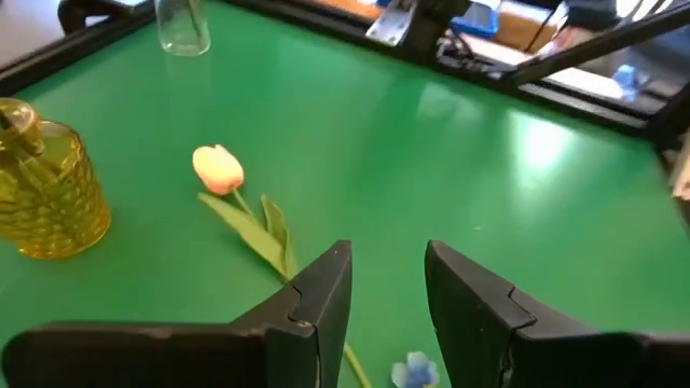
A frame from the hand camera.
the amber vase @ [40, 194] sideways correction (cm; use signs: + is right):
-19.6
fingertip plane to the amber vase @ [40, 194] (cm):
9.9
